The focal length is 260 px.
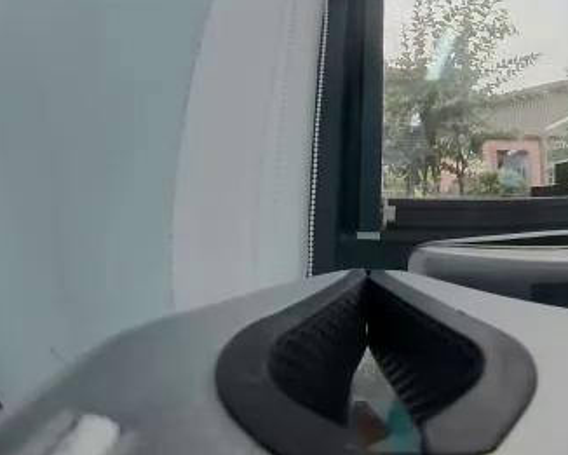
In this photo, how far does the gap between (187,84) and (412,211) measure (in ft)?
1.004

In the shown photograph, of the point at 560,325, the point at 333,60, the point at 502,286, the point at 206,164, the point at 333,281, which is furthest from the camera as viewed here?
the point at 333,60

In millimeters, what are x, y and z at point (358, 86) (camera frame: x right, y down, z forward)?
(99, -199, 325)

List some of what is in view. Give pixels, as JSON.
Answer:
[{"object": "glass", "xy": [497, 72]}, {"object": "thin beaded cord", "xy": [319, 88]}]

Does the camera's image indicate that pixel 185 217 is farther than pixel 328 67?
No

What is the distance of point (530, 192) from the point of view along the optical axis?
284mm

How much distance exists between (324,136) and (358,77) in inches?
4.45

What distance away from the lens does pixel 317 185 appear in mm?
321

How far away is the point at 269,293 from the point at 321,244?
0.776 feet

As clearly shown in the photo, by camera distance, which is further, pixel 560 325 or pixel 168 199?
pixel 168 199

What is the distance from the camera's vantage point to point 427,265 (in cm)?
10.5

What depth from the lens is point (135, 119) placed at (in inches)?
4.95

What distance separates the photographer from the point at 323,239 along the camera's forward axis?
33.1cm

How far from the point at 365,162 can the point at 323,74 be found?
13.4 centimetres

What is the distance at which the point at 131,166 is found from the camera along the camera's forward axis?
13.0cm

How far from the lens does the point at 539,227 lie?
0.851ft

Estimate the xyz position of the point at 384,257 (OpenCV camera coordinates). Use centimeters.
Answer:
(13.1, 4.5, 34.5)

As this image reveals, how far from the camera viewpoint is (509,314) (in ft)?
0.198
